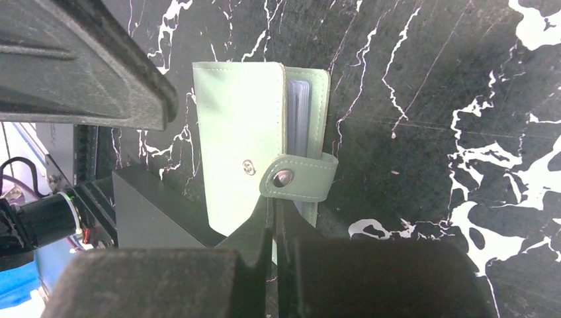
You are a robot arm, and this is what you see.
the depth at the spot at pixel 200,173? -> The spot at pixel 200,173 has a depth from the camera of 0.225 m.
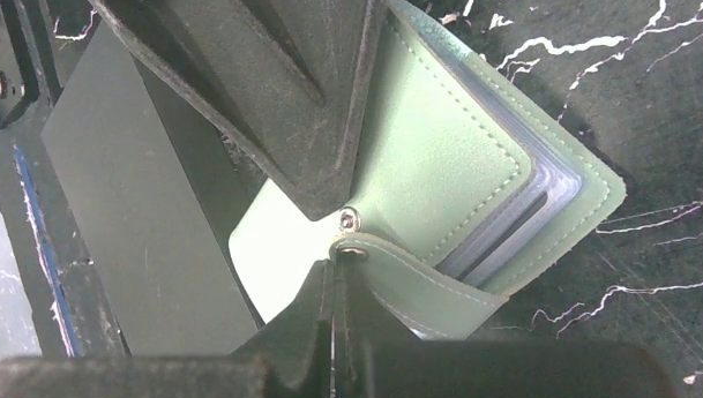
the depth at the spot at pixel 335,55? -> The spot at pixel 335,55 has a depth from the camera of 0.118 m.
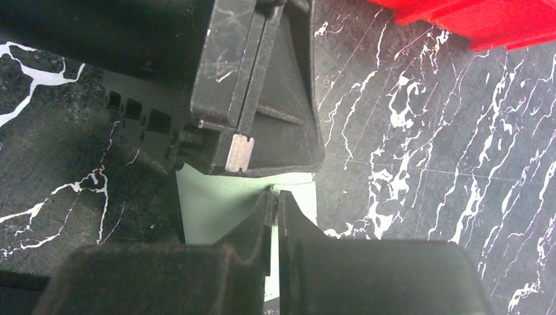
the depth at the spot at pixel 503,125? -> The spot at pixel 503,125 has a depth from the camera of 0.282 m.
